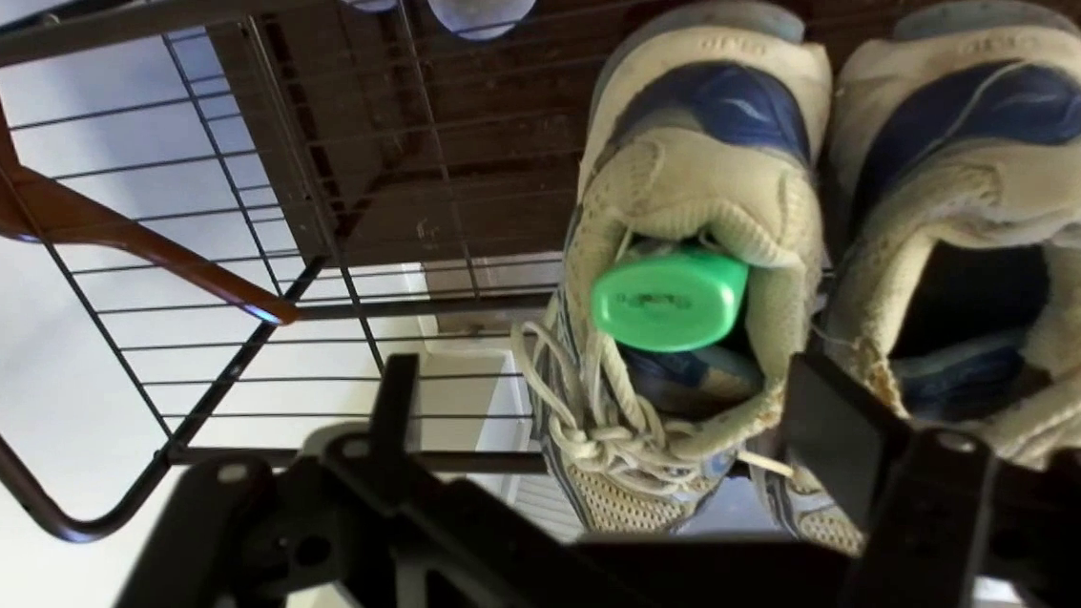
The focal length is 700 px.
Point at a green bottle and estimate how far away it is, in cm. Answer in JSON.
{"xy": [670, 300], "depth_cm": 19.4}
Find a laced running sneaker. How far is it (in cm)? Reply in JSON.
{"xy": [708, 172], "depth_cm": 19.5}
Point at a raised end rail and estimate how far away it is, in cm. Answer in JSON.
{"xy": [74, 529], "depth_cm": 43.7}
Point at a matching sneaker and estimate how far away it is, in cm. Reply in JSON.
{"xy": [976, 153], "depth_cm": 19.2}
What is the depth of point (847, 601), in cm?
7.3
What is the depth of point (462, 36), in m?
0.60
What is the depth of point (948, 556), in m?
0.08
